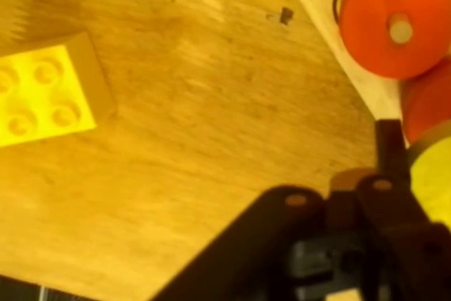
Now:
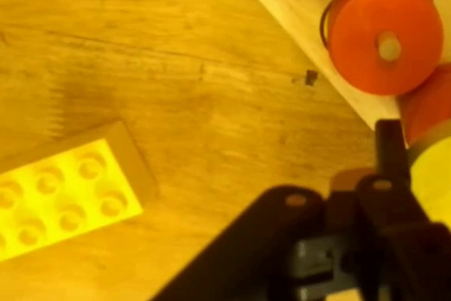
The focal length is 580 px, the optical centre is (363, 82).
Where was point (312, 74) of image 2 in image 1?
[287, 13]
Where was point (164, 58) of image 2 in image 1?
out of view
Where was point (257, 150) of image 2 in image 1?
[222, 84]
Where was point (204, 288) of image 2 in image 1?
on the gripper
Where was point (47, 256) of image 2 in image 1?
out of view
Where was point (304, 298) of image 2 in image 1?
on the gripper
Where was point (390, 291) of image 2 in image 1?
on the gripper
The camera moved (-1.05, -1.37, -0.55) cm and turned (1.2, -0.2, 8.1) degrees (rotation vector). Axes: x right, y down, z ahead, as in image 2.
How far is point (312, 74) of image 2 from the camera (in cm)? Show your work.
Same point in image 1: (287, 13)
Lens distortion: small
Without the rotation = (287, 13) rotated by (-1.2, 0.2, -8.1) degrees = (281, 36)
Disparity in y = 36 − 74 = -38 px
Pixels from centre = 36 − 82 = -46 px
Depth = (focal length × move down − pixels from centre × move ahead) / disparity = (580 × (-1.37) − (-46) × (-0.55)) / (-38) = (-794.6 − 25.3) / (-38) = -819.9 / (-38) = 21.6 cm
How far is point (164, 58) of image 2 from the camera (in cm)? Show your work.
Same point in image 1: out of view, so can't triangulate
Depth ≈ 21.3 cm
